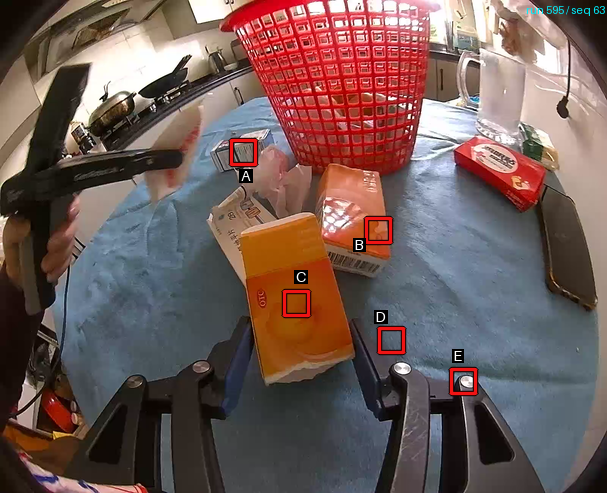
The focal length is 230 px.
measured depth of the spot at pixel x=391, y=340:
126 millimetres
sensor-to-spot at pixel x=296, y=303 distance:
108 millimetres
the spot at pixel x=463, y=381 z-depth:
61 millimetres
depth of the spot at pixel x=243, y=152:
260 millimetres
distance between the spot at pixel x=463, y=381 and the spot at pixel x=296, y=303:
82 millimetres
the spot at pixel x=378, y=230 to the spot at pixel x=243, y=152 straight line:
204 millimetres
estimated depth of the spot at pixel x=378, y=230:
143 millimetres
